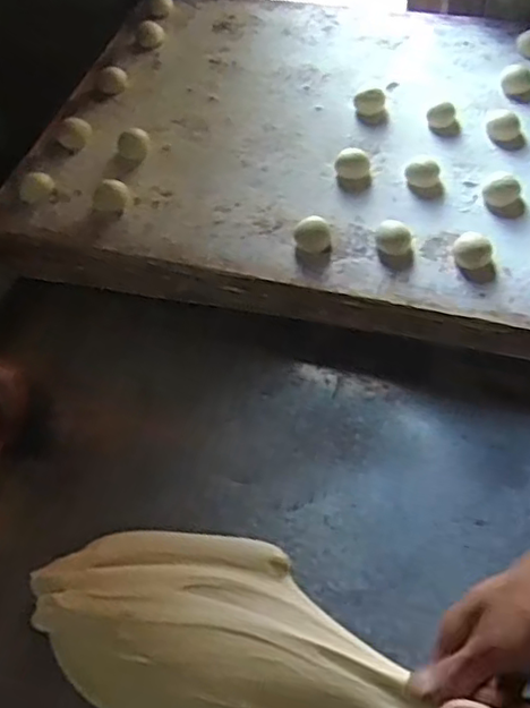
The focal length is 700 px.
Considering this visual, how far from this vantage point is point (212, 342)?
662mm

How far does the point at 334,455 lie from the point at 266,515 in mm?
71

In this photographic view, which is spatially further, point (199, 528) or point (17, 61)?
point (17, 61)

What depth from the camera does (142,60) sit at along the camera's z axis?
2.633ft

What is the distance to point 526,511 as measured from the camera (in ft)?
1.769

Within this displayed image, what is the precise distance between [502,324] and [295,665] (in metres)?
0.294

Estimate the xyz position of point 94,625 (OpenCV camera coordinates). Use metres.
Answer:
(-0.113, 0.179, 0.516)

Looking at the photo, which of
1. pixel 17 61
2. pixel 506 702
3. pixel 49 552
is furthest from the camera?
pixel 17 61

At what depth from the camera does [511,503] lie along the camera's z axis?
21.39 inches

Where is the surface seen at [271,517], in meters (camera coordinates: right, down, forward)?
(0.007, 0.122, 0.565)

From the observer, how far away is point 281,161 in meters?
0.689

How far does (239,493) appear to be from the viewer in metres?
0.578

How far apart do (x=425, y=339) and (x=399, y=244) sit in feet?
0.289

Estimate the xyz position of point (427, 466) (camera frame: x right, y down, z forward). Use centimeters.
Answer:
(13.1, 8.7, 56.8)

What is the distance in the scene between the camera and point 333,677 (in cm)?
46.2

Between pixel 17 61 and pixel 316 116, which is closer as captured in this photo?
pixel 316 116

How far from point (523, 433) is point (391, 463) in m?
0.110

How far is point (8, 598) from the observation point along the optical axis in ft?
1.881

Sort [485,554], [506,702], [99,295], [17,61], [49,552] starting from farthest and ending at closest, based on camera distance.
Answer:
[17,61]
[99,295]
[49,552]
[485,554]
[506,702]

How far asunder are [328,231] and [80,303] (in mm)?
264

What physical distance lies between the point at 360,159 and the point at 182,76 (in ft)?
0.890

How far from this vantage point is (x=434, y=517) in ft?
1.803

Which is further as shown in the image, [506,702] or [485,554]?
[485,554]
